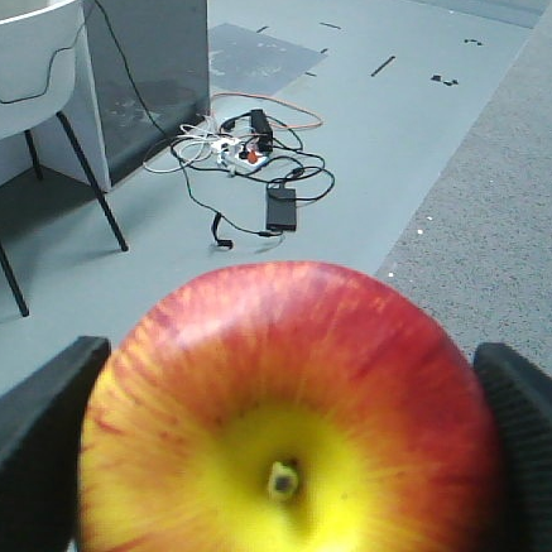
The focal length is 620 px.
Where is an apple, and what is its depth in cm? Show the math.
Location: (287, 407)
Edge pixels: (89, 406), (486, 406)
Size in the image = 486 - 89 = 397 px
Actual size ≈ 6.3 cm
Depth = focal length × actual size / size in the image = 620 × 6.3 / 397 = 9.8 cm
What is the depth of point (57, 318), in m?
1.715
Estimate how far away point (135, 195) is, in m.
2.160
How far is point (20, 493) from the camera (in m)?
0.084
